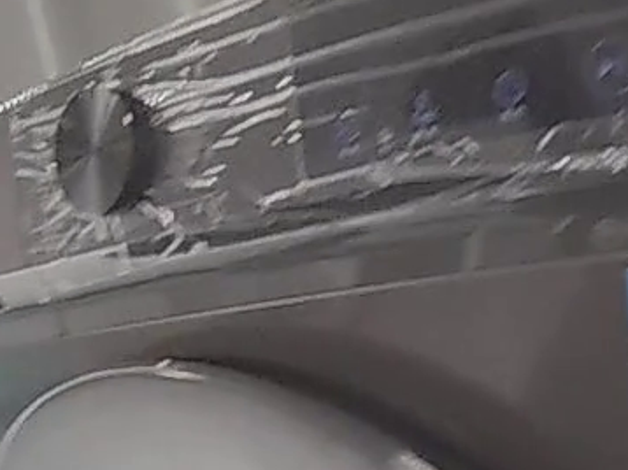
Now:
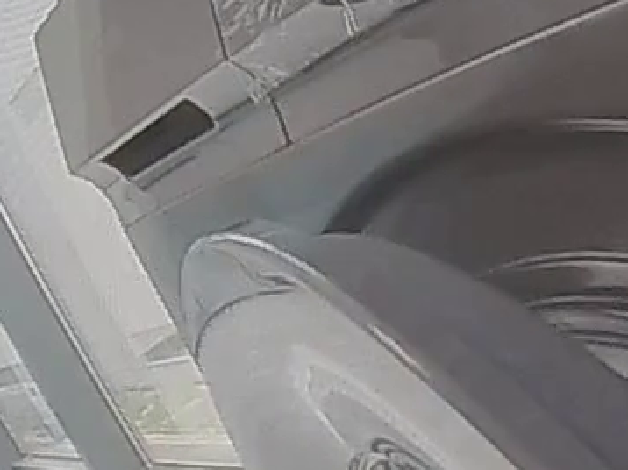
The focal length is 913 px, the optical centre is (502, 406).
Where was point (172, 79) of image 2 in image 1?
out of view
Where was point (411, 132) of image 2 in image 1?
[155, 348]
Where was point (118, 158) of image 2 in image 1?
out of view
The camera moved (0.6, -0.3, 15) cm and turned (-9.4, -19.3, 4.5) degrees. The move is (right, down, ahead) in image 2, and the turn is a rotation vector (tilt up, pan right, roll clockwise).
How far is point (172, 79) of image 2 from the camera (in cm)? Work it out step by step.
Match in image 1: out of view, so can't triangulate
Estimated depth ~ 35.3 cm
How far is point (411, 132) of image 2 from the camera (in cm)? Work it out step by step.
Match in image 1: (155, 348)
Lens distortion: too large to triangulate
Estimated depth ~ 28.7 cm
